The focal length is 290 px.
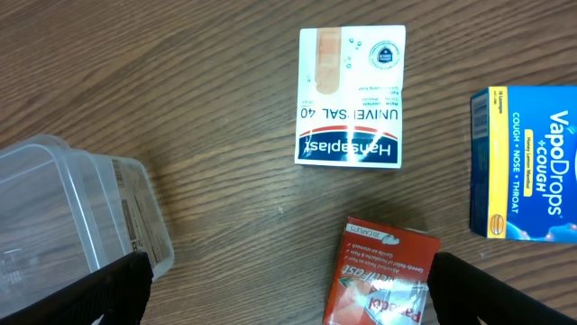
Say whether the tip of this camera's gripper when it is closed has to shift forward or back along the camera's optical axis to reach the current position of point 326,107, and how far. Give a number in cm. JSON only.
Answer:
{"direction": "forward", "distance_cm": 12.8}

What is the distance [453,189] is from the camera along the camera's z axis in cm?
24.2

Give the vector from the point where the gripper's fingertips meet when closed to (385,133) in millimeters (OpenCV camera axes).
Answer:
(73, -55, 119)

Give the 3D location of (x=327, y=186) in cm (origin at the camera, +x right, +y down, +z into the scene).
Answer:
(3.7, 2.2, 25.7)

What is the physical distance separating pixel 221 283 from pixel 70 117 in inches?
8.92

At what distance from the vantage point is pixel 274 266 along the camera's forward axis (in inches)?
10.29

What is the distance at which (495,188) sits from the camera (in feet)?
0.69

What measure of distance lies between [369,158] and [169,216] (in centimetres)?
19.2

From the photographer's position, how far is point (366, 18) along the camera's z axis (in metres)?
0.26

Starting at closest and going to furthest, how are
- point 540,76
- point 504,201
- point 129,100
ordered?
point 504,201, point 540,76, point 129,100

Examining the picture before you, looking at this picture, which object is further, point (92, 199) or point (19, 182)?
point (19, 182)

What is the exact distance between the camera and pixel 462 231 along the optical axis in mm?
240

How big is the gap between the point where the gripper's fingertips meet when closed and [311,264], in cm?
17.3

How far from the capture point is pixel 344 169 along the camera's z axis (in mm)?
255

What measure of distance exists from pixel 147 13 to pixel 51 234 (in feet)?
0.80

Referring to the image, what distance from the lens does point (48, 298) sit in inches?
2.52

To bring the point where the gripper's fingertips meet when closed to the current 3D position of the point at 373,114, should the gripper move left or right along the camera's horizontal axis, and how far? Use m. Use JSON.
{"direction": "right", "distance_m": 0.065}

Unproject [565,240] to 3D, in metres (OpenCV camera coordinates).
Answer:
(0.197, 0.056, 0.205)

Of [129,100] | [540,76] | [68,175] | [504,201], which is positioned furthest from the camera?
[129,100]

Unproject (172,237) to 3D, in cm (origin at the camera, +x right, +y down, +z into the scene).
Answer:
(-10.8, 7.3, 27.8)

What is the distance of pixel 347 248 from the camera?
0.22 m

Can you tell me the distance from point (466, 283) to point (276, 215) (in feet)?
0.65

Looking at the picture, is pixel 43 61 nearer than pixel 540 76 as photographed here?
No

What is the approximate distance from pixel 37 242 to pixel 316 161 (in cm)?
30.0

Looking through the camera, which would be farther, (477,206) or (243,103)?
(243,103)

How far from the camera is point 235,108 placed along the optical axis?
0.889ft

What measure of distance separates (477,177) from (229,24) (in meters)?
0.25
